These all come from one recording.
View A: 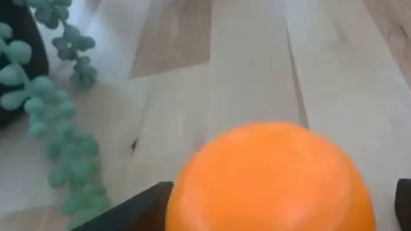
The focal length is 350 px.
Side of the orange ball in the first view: right.
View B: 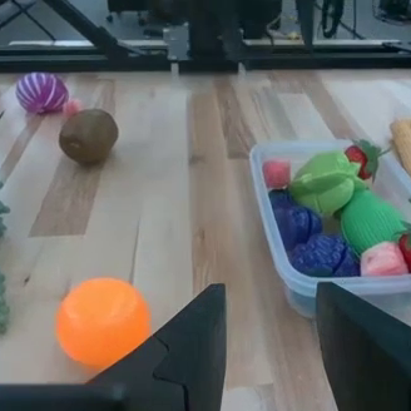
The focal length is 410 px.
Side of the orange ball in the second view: left.
